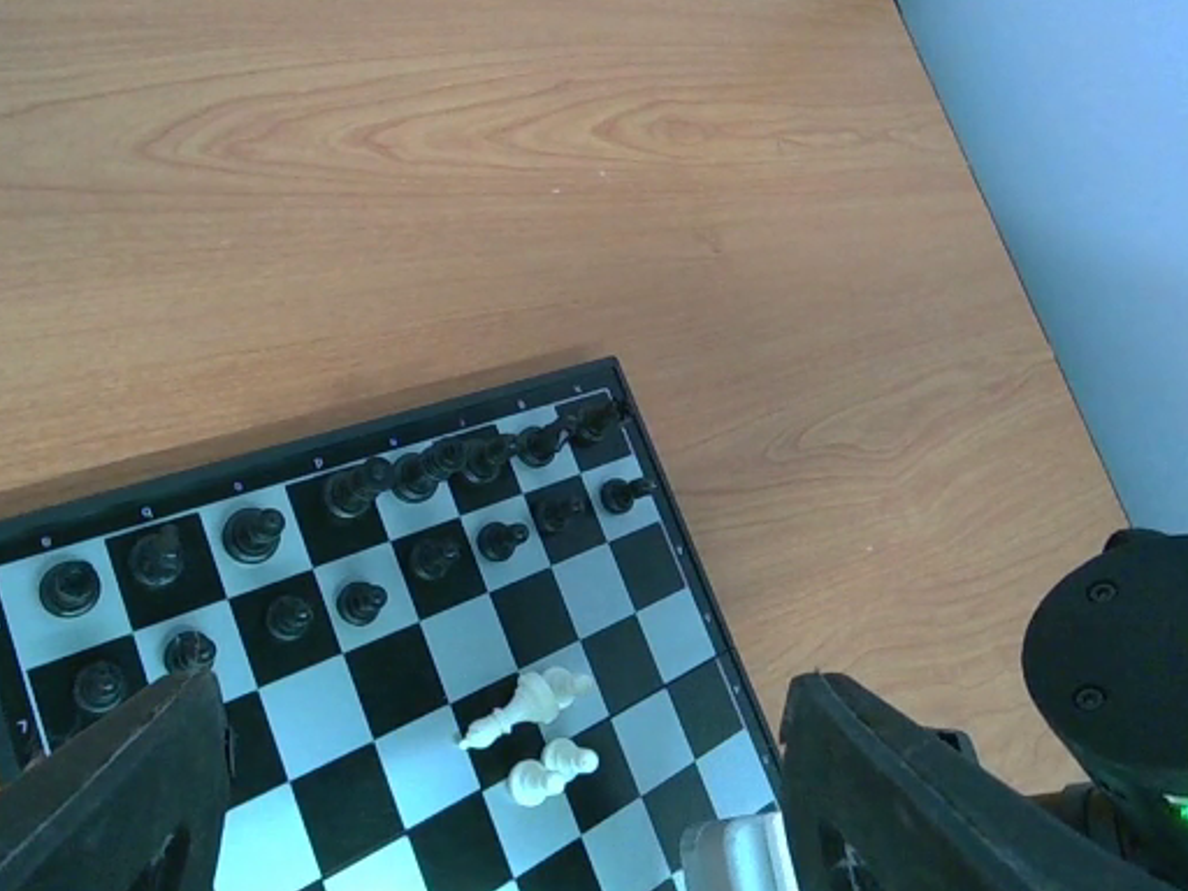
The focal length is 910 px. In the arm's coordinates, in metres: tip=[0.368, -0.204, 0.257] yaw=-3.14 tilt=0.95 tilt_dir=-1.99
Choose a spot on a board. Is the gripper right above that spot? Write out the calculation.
Board: at (377, 838)
Spot straight below the gripper: (134, 766)
Gap right in the picture ≈ 0.078 m
Gap up in the picture ≈ -0.021 m
Picture right, in the arm's axes = (cos(yaw), sin(yaw)) = (cos(-3.14), sin(-3.14)) = (-1.000, -0.002)
Picture up, in the arm's axes = (-sin(yaw), cos(yaw)) = (0.002, -1.000)
Move = gap right × picture right + gap up × picture up = 0.078 × (-1.000, -0.002) + (-0.021) × (0.002, -1.000) = (-0.078, 0.021) m
Goal = tip + move = (0.368, -0.204) + (-0.078, 0.021) = (0.290, -0.183) m
Length of the move = √((-0.078)² + 0.021²) = 0.081 m
Lined up (within 0.02 m)? 0.081 ≥ 0.02, so no
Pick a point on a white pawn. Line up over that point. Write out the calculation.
White pawn: at (532, 780)
Spot straight below the gripper: (134, 766)
Gap right in the picture ≈ 0.135 m
Gap up in the picture ≈ -0.002 m
Picture right, in the arm's axes = (cos(yaw), sin(yaw)) = (cos(-3.14), sin(-3.14)) = (-1.000, -0.002)
Picture up, in the arm's axes = (-sin(yaw), cos(yaw)) = (0.002, -1.000)
Move = gap right × picture right + gap up × picture up = 0.135 × (-1.000, -0.002) + (-0.002) × (0.002, -1.000) = (-0.135, 0.002) m
Goal = tip + move = (0.368, -0.204) + (-0.135, 0.002) = (0.233, -0.202) m
Length of the move = √((-0.135)² + 0.002²) = 0.135 m
Already lined up (within 0.02 m)? 0.135 ≥ 0.02, so no
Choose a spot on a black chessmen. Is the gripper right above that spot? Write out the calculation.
Black chessmen: at (73, 583)
Spot straight below the gripper: (134, 766)
Gap right in the picture ≈ -0.030 m
Gap up in the picture ≈ 0.053 m
Picture right, in the arm's axes = (cos(yaw), sin(yaw)) = (cos(-3.14), sin(-3.14)) = (-1.000, -0.002)
Picture up, in the arm's axes = (-sin(yaw), cos(yaw)) = (0.002, -1.000)
Move = gap right × picture right + gap up × picture up = -0.030 × (-1.000, -0.002) + 0.053 × (0.002, -1.000) = (0.030, -0.053) m
Goal = tip + move = (0.368, -0.204) + (0.030, -0.053) = (0.398, -0.257) m
Length of the move = √(0.030² + (-0.053)²) = 0.061 m
Lined up (within 0.02 m)? 0.061 ≥ 0.02, so no
